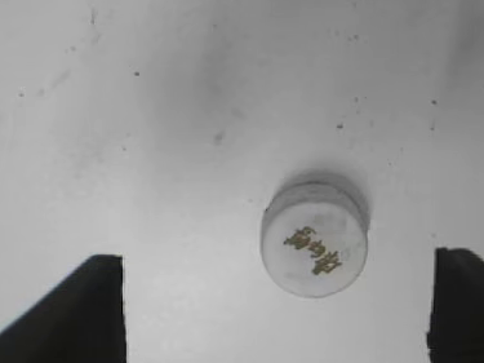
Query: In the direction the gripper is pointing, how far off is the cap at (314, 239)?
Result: Roughly 39 mm ahead of the tips.
